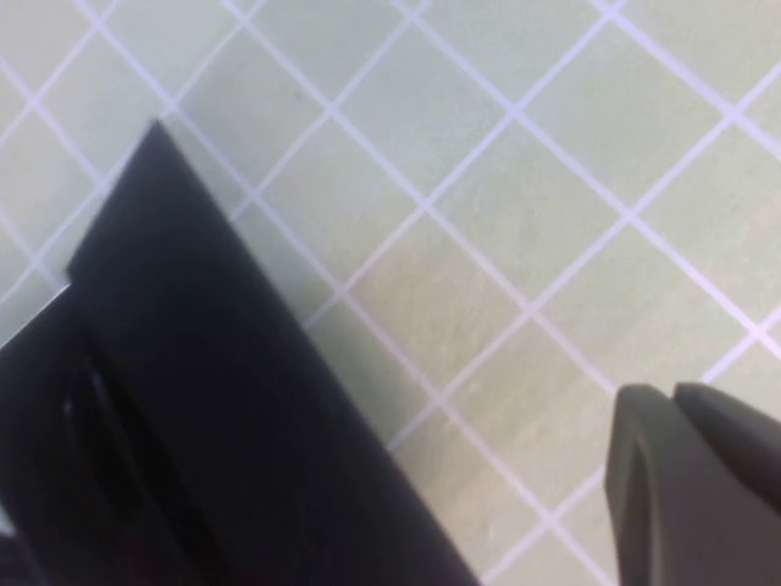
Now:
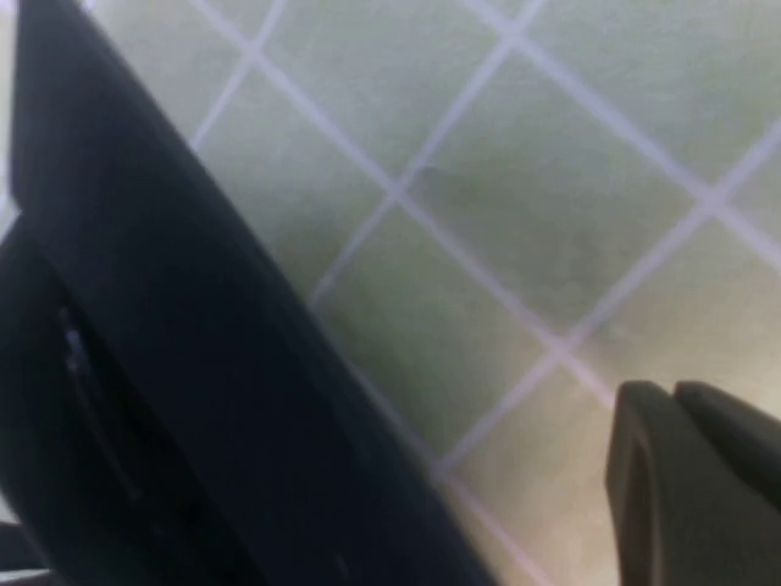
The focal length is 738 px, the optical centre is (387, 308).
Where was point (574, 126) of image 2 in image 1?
[454, 261]
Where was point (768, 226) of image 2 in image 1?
[560, 327]
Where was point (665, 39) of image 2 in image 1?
[507, 218]
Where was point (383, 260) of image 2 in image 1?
[326, 337]
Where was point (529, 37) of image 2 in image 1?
[430, 207]
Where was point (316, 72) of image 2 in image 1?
[292, 212]
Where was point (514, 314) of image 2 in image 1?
[411, 375]
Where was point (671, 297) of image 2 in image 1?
[507, 367]
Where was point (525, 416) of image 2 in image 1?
[415, 445]
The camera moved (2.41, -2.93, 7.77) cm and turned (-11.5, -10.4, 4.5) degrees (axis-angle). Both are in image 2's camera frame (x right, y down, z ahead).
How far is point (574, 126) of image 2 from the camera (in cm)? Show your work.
Match in image 1: (454, 261)
Lens distortion: small
With the camera's turn undone = (454, 261) rotated by (11.5, 10.4, -4.5) degrees = (588, 93)
Disparity in y = 93 - 126 = -33 px
Pixels from centre = 93 - 308 = -215 px
Depth = (focal length * move down - pixels from centre * move ahead) / disparity = (738 * (-2.93) - (-215) * 7.77) / (-33) = (-2162.34 - (-1670.55)) / (-33) = -491.79 / (-33) = 14.9 cm
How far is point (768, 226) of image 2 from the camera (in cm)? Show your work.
Match in image 1: (560, 327)
Lens distortion: small
With the camera's turn undone = (560, 327) rotated by (11.5, 10.4, -4.5) degrees = (709, 153)
Disparity in y = 153 - 226 = -73 px
Pixels from centre = 153 - 308 = -155 px
Depth = (focal length * move down - pixels from centre * move ahead) / disparity = (738 * (-2.93) - (-155) * 7.77) / (-73) = (-2162.34 - (-1204.35)) / (-73) = -957.99 / (-73) = 13.1 cm
